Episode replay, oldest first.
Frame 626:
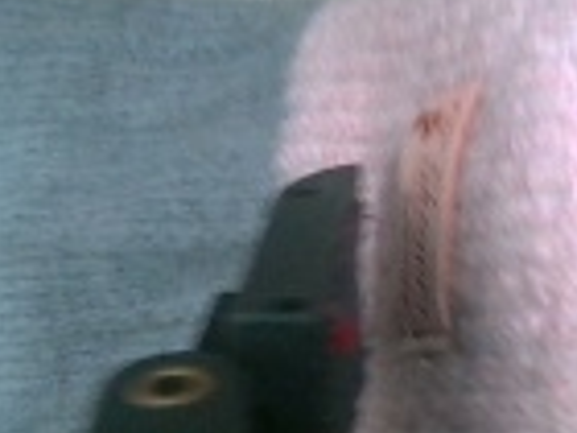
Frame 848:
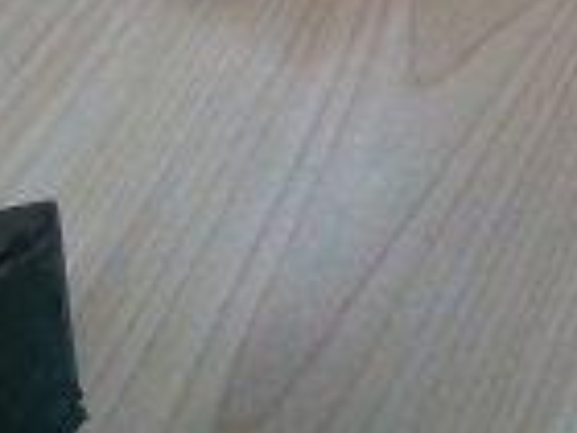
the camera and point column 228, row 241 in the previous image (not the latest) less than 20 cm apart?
yes

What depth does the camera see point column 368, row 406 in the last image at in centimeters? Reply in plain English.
From where the picture was taken, point column 368, row 406 in the last image is about 11.1 cm away.

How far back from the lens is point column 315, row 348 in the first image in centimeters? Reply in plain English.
The estimated depth of point column 315, row 348 in the first image from the camera is 7.3 cm.

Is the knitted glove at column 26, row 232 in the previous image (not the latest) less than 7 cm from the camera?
no

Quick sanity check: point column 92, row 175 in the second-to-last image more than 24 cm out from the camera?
no

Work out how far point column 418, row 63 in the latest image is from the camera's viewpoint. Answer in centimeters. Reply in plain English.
From the lens, point column 418, row 63 in the latest image is about 13.8 cm away.

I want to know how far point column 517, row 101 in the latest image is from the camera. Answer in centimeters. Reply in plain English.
The distance between the lens and point column 517, row 101 in the latest image is 13.1 cm.

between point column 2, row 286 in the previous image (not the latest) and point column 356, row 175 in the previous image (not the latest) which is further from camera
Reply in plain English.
Checking point column 2, row 286 in the previous image (not the latest) against point column 356, row 175 in the previous image (not the latest), the farther from the camera turns out to be point column 2, row 286 in the previous image (not the latest).

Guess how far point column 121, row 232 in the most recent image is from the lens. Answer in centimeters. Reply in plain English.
Looking through the camera, point column 121, row 232 in the most recent image is about 13.2 cm away.

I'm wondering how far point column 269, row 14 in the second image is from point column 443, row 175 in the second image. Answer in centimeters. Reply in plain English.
As the crow flies, point column 443, row 175 in the second image to point column 269, row 14 in the second image is 4.4 cm.

